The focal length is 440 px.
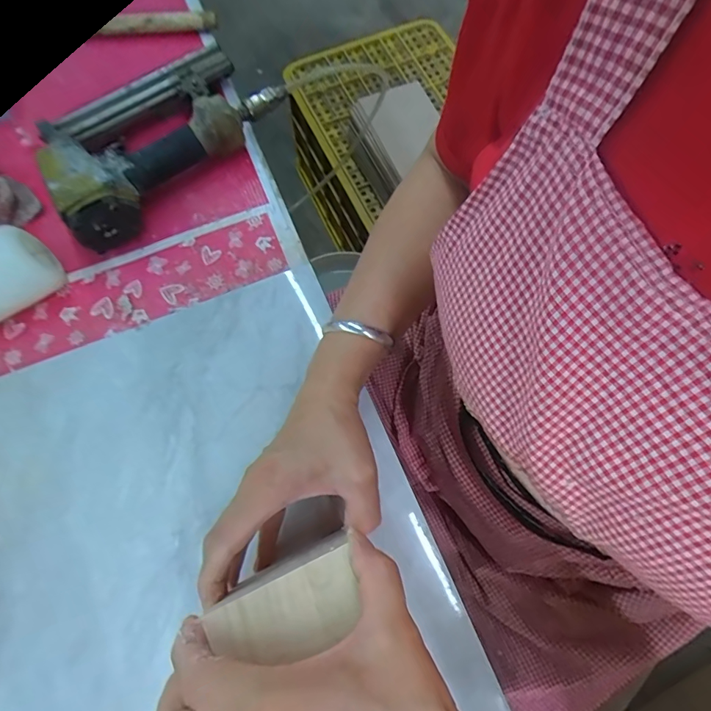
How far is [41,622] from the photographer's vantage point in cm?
32.6

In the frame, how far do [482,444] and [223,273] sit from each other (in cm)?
29.0

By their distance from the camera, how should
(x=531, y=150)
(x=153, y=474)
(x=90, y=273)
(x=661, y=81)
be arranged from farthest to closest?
(x=90, y=273)
(x=153, y=474)
(x=531, y=150)
(x=661, y=81)

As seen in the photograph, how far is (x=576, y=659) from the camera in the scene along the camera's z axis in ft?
1.341

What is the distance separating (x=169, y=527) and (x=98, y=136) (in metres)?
0.399

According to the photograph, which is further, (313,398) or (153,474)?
(153,474)

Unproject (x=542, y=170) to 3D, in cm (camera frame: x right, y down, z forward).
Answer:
(7.8, -7.7, 18.6)

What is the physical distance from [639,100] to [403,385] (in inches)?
13.52

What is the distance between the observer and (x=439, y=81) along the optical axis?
1.047 meters

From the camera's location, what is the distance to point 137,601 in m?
0.336

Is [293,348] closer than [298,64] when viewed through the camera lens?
Yes

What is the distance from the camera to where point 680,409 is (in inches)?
6.52

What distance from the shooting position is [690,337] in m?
0.159

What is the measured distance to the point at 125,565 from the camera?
0.343 meters

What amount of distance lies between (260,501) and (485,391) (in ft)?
0.495

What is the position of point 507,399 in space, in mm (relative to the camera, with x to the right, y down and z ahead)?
(76, 22, 221)

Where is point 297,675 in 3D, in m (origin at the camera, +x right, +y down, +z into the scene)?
(-0.024, 0.135, 0.187)

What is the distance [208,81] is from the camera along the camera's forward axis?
0.498m

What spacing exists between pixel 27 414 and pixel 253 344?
0.654 feet

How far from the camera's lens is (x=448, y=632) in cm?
33.5

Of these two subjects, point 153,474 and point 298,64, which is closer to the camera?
point 153,474

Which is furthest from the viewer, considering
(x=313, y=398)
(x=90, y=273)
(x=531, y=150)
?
(x=90, y=273)

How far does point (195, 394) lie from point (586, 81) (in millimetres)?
344
